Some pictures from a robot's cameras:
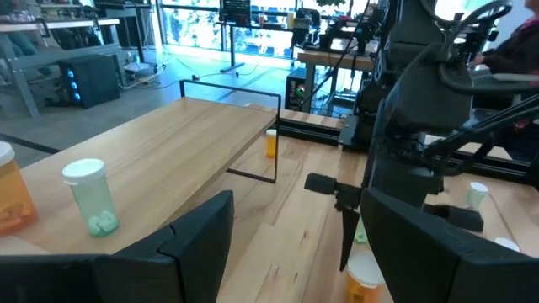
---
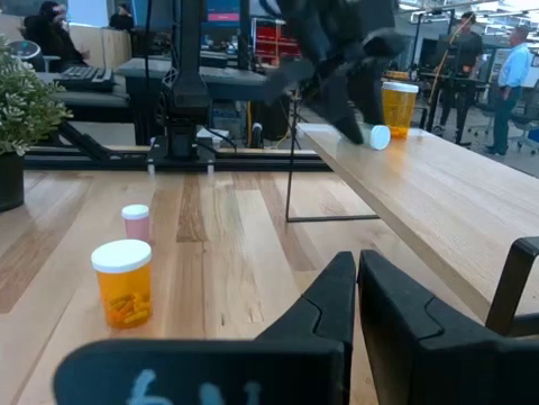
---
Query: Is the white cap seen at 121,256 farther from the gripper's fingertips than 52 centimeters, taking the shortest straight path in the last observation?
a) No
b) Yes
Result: a
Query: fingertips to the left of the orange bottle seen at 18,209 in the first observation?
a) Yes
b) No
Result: b
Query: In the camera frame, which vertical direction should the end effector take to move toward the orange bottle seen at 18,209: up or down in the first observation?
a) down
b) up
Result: a
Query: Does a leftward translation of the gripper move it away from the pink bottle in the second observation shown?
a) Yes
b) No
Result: b
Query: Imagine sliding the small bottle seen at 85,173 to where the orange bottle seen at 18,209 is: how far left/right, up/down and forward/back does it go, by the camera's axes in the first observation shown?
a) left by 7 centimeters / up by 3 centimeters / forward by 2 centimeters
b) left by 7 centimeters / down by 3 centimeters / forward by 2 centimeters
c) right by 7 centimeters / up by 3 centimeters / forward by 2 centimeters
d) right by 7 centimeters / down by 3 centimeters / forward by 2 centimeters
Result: b
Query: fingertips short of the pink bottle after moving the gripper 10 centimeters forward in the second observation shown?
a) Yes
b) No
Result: a
